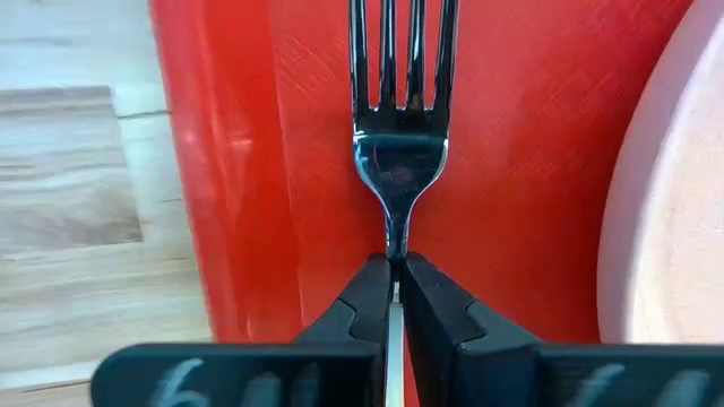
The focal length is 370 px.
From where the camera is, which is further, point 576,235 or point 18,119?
point 576,235

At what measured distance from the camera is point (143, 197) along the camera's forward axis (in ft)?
0.349

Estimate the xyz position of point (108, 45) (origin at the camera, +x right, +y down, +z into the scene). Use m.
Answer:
(-0.067, -0.042, 0.095)

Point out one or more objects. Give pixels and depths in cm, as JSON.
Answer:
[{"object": "fork", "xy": [401, 122], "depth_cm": 9.3}]

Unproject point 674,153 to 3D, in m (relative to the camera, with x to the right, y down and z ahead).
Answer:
(0.065, -0.011, 0.076)

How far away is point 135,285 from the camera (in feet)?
0.373

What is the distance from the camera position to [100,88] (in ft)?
0.320

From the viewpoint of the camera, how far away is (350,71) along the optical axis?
10.0cm

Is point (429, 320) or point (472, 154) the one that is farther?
point (472, 154)

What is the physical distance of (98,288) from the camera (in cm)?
11.3

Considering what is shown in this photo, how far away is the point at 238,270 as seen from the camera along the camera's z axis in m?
0.097

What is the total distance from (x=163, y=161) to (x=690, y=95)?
12.8cm

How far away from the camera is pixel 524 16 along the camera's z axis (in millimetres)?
102

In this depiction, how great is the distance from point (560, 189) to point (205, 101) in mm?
107

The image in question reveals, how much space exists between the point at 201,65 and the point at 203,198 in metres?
0.030

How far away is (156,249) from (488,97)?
0.109m

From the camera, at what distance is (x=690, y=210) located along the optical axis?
117mm
